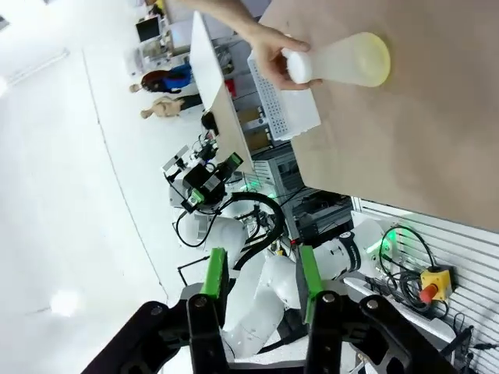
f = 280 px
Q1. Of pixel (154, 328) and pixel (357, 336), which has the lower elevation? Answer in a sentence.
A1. It's pixel (357, 336).

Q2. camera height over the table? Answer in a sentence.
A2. It's 37.7 centimeters up.

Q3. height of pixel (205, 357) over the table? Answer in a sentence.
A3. Its height is 39.3 centimeters.

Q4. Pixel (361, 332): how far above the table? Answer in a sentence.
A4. It's 33.9 centimeters up.

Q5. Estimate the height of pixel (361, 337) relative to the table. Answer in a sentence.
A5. It's 34.0 centimeters up.

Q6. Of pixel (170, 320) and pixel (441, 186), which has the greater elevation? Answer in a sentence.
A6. It's pixel (170, 320).

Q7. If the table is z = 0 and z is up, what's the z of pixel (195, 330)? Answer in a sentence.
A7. It's 39.4 centimeters up.

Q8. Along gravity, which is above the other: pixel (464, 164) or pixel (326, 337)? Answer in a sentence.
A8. It's pixel (326, 337).

